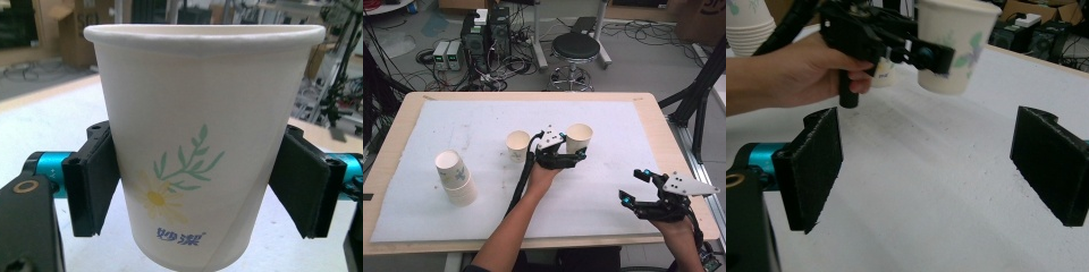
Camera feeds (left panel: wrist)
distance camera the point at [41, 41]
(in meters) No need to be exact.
2.34 meters
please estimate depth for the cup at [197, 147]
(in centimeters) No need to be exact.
7 centimeters
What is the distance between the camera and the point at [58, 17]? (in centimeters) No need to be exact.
207 centimeters
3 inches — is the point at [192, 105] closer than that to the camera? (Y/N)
Y
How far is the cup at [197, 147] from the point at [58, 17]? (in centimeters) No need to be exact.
249 centimeters
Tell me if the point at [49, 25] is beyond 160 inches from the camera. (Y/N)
N
